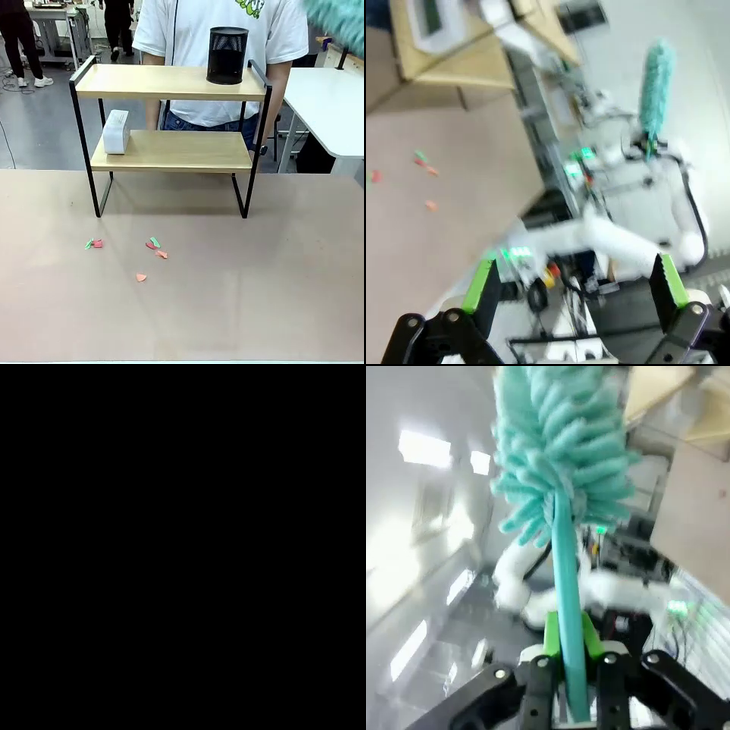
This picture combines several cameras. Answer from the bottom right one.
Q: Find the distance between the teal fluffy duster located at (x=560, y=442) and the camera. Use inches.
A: 5.5
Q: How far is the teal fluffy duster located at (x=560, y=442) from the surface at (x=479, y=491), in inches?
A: 191.0
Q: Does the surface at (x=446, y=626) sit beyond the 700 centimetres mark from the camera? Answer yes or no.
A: No
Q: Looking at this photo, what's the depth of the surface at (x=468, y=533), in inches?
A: 185.7
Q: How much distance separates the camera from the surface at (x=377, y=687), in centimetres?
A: 214.8
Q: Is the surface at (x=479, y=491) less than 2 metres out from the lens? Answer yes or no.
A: No
